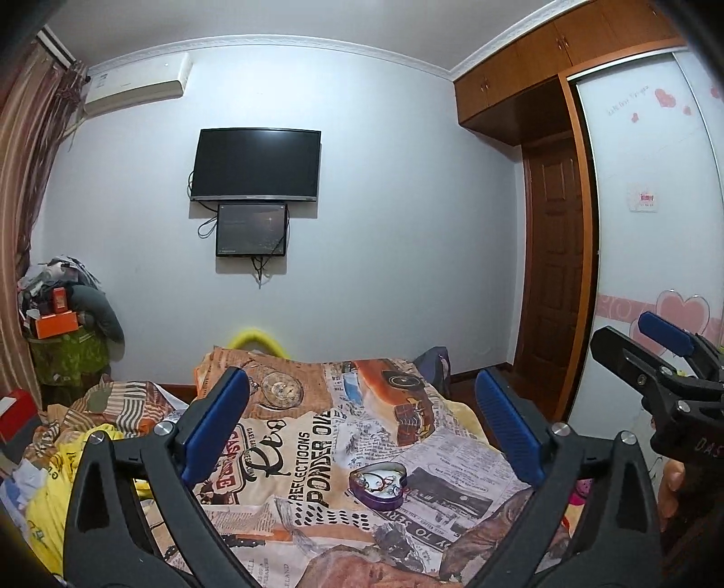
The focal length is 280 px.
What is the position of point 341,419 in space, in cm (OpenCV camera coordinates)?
(-4.9, 29.6, 59.1)

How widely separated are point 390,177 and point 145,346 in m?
1.89

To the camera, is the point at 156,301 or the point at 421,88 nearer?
the point at 156,301

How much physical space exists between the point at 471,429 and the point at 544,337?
5.310 ft

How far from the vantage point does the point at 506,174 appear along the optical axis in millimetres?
2006

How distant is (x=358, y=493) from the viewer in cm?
37.6

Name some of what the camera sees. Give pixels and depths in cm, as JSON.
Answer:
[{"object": "wooden door", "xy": [554, 281], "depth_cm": 175.1}, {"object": "wall TV", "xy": [256, 165], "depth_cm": 134.7}, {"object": "purple heart-shaped tin", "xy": [378, 482], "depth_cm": 39.9}, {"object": "printed bedspread", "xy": [317, 434], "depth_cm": 53.3}]

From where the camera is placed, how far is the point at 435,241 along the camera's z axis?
1835 mm

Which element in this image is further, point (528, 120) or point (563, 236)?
point (563, 236)

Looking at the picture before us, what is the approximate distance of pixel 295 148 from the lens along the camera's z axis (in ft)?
4.61

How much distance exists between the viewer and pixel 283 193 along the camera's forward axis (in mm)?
1419

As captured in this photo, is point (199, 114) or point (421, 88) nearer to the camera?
point (199, 114)

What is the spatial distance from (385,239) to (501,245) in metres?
1.04

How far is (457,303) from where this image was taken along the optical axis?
1962mm

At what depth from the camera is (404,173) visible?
1705 millimetres

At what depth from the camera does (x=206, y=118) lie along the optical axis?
125.2cm

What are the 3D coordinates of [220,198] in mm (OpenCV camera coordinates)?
(-772, -503, 1307)

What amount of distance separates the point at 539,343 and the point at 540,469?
7.562ft
